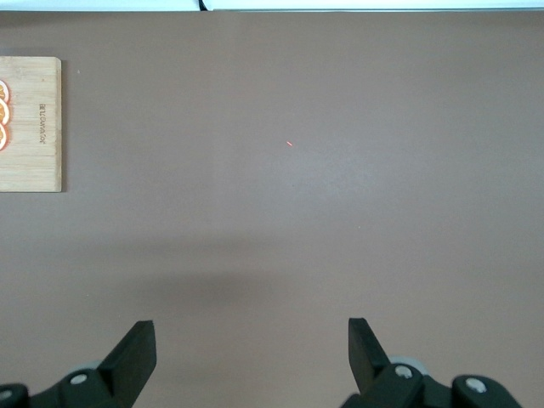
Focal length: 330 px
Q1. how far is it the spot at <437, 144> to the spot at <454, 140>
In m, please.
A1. 0.032m

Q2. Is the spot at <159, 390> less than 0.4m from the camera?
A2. nope

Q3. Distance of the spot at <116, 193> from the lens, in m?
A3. 0.591m

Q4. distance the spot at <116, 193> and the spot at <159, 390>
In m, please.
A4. 0.368m

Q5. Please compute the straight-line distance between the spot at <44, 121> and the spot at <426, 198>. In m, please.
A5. 0.692m

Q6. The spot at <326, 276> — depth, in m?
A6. 0.590m

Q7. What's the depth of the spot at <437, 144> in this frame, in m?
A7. 0.584m

